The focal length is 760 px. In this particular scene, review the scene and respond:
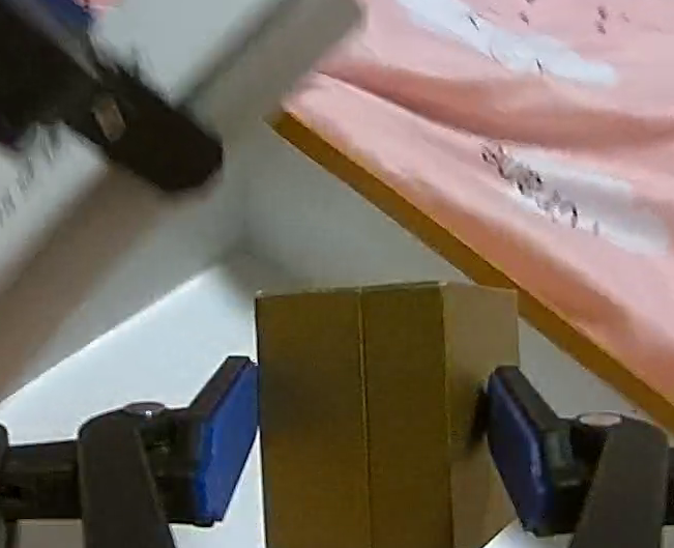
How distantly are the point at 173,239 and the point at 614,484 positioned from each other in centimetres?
32.5

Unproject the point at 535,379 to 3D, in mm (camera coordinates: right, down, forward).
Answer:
(91, 50, 349)

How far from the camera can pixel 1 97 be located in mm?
113

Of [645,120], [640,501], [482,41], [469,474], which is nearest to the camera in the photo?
[640,501]

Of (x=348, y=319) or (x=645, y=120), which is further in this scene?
(x=645, y=120)

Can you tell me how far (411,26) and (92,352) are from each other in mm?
375

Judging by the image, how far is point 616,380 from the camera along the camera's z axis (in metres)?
0.309

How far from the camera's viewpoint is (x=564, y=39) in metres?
0.690

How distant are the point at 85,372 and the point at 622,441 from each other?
0.320m

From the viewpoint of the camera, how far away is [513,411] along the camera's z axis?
0.397 ft

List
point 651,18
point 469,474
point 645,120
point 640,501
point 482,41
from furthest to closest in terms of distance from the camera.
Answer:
point 651,18 → point 482,41 → point 645,120 → point 469,474 → point 640,501

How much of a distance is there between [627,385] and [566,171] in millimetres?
266

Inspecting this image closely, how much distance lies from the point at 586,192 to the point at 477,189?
0.119 m

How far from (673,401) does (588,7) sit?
61.9 centimetres

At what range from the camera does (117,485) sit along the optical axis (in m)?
0.082

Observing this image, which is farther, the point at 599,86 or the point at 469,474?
the point at 599,86

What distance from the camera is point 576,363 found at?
324 mm

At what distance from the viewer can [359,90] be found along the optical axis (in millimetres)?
525

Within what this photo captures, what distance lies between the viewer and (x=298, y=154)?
1.270 ft

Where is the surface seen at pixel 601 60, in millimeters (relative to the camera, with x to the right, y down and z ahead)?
(235, -187, 645)

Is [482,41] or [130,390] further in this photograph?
[482,41]

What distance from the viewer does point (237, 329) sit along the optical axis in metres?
0.392

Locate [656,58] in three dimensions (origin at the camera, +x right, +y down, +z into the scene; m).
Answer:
(0.286, -0.189, 0.634)
